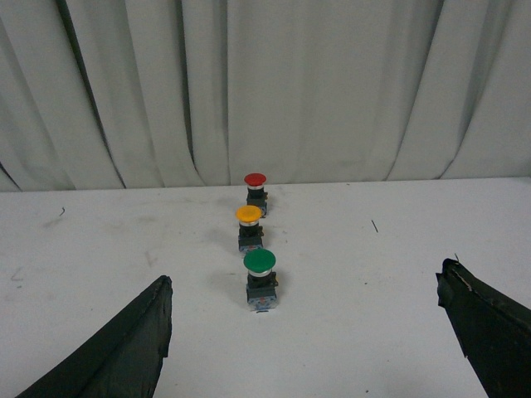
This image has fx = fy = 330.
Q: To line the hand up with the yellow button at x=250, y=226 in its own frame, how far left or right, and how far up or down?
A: Shift 31 mm left and 203 mm down.
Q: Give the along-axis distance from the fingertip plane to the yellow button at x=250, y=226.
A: About 327 mm.
